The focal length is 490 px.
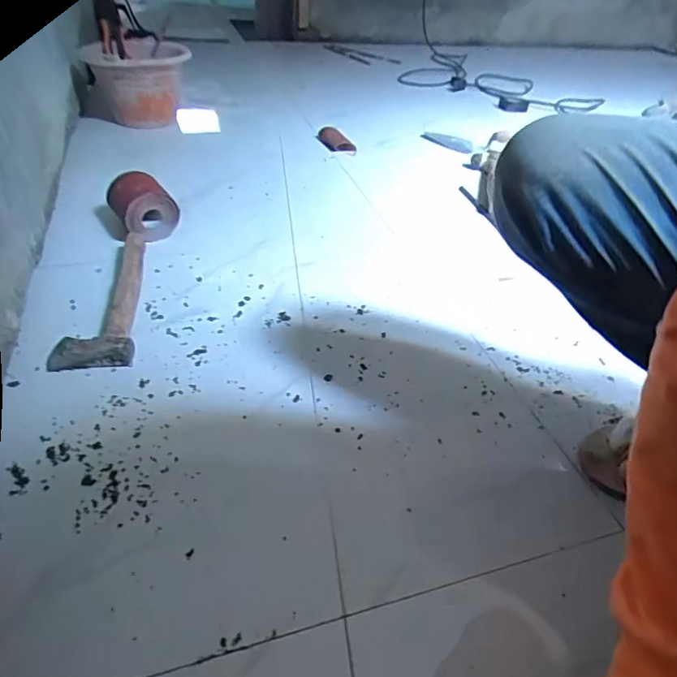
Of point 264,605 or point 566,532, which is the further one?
point 566,532

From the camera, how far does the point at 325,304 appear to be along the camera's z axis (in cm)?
73.2

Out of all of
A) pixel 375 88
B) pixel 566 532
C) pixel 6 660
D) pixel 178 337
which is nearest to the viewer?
pixel 6 660

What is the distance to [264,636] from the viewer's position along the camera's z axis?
38.8 cm

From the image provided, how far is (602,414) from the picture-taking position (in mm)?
598

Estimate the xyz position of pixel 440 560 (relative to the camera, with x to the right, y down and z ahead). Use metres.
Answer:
(0.093, 0.203, 0.443)

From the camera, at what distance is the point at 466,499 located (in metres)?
0.492

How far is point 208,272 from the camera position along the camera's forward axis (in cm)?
79.0

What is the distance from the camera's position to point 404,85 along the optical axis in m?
1.926

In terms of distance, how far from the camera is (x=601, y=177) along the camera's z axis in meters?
0.363

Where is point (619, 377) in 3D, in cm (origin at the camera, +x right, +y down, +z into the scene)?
(37.9, 5.3, 65.3)

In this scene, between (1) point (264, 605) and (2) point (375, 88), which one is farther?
(2) point (375, 88)

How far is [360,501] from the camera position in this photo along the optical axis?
486 millimetres

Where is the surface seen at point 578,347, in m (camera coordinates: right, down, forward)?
(0.344, 0.012, 0.695)

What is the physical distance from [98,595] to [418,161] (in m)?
1.158

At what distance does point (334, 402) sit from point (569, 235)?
316mm

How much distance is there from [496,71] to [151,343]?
2.165 meters

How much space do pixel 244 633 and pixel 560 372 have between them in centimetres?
49.4

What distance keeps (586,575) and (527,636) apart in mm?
83

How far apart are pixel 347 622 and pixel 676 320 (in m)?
0.329

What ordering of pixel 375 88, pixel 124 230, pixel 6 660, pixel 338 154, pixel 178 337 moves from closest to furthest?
pixel 6 660
pixel 178 337
pixel 124 230
pixel 338 154
pixel 375 88

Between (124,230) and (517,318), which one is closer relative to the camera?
(517,318)

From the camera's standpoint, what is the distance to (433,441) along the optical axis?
54.9cm
